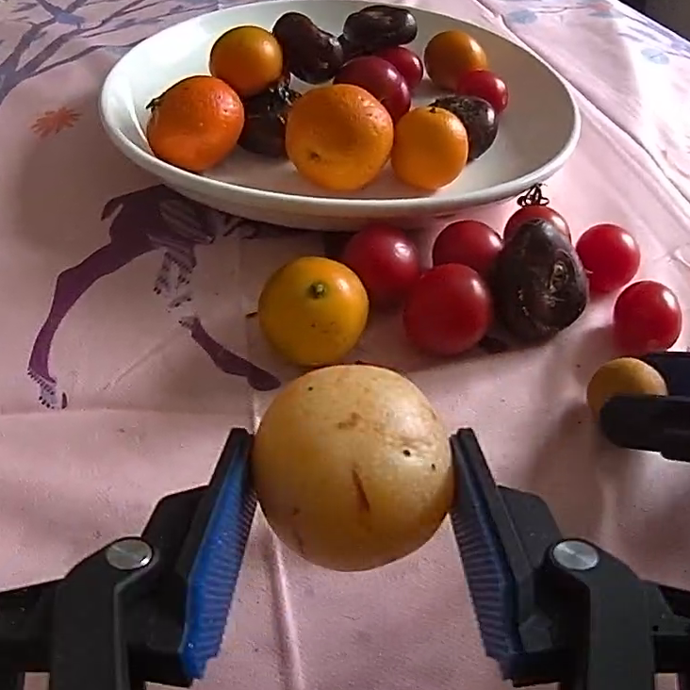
(1) left or right: which way does the orange at (339, 131) go to reach the white plate at (538, 126)?
Solution: Right.
(2) Given that the small red tomato at (450, 309) won't move, must the orange at (339, 131) go left or right to reach it?
Solution: Right.
(3) Does the small red tomato at (450, 309) span more than 2 centimeters in width? Yes or no?
Solution: Yes.
(4) Down or up in the picture: which way must the orange at (339, 131) go to end up at the small red tomato at (450, 309)?
Solution: Down.
(5) The small red tomato at (450, 309) remains still. In the picture, must the white plate at (538, 126) travel down or up to get to it?
Solution: Down.
(6) If a person carried the white plate at (538, 126) to the small red tomato at (450, 309), would they be moving it farther from the camera or closer to the camera?
Solution: Closer.
